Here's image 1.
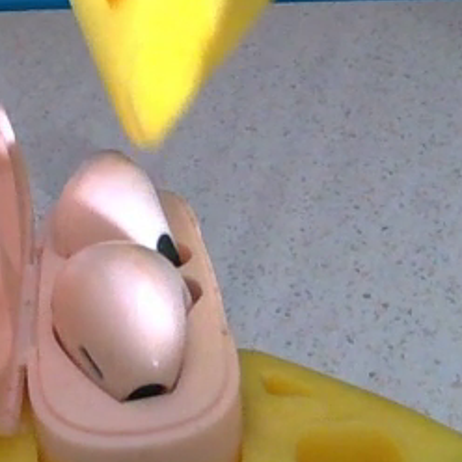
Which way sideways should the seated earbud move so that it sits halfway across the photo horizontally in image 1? right
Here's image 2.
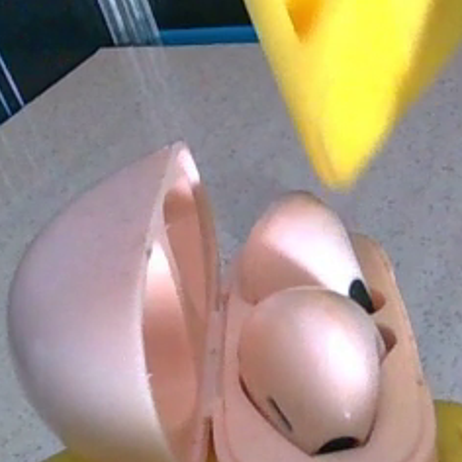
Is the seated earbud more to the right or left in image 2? right
